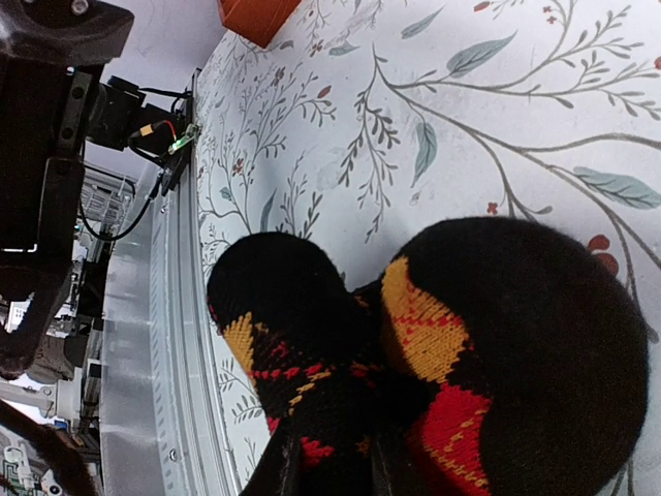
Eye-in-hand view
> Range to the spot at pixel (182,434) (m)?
about 0.211 meters
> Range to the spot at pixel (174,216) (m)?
about 0.354 meters
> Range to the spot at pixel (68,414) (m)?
about 0.689 meters
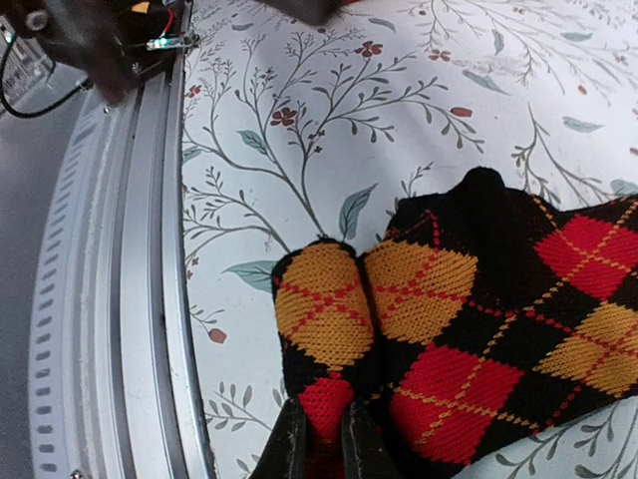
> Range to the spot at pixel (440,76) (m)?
about 0.171 meters
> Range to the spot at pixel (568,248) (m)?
about 0.100 meters
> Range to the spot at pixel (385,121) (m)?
about 0.163 meters
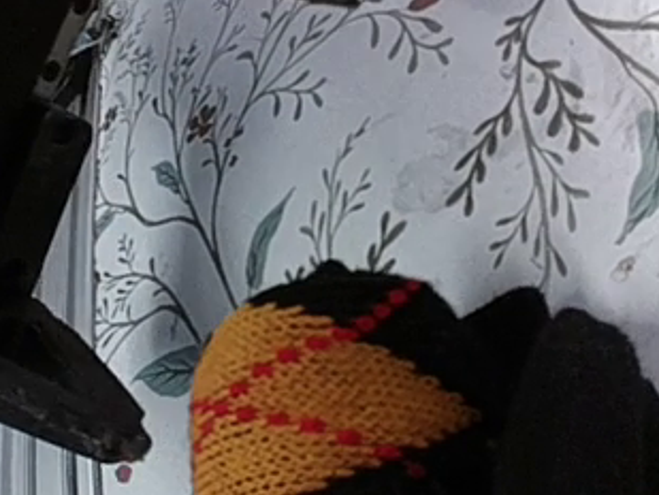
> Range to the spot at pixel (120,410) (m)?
about 0.145 meters
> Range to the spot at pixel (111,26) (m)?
about 0.382 meters
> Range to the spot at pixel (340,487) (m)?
about 0.082 meters
